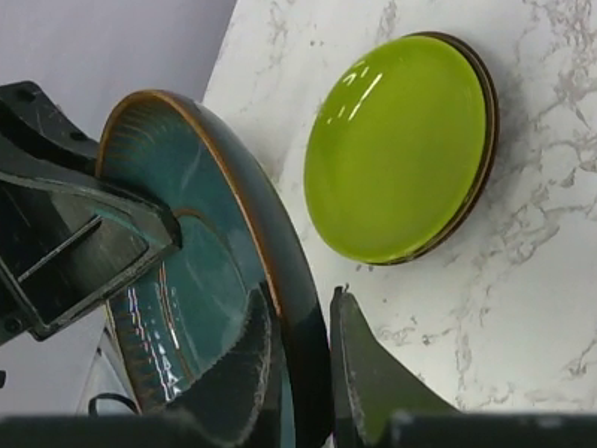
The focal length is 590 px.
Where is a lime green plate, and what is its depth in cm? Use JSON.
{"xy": [399, 153], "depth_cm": 39.2}
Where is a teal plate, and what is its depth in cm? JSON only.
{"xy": [166, 150], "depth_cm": 18.7}
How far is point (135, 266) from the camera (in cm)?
20.4
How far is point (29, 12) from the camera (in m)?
0.585
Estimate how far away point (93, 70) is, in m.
0.639
